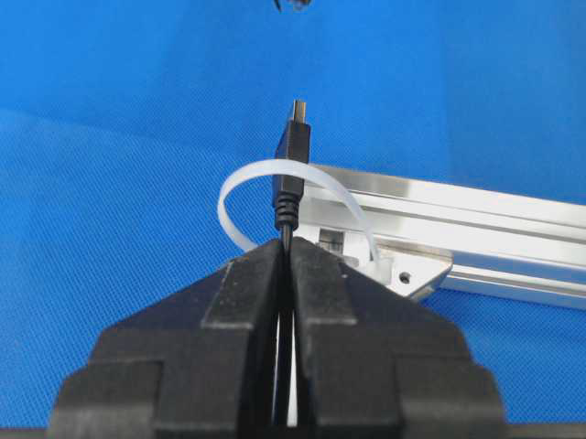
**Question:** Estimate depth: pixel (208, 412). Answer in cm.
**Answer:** Around 8.0 cm.

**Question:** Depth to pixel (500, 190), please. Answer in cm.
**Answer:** Around 25.2 cm.

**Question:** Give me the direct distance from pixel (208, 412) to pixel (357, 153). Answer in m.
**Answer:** Around 0.191 m.

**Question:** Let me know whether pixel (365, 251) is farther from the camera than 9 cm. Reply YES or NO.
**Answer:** YES.

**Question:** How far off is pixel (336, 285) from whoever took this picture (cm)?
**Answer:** Around 11.4 cm.

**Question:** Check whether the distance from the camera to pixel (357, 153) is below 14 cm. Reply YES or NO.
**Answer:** NO.

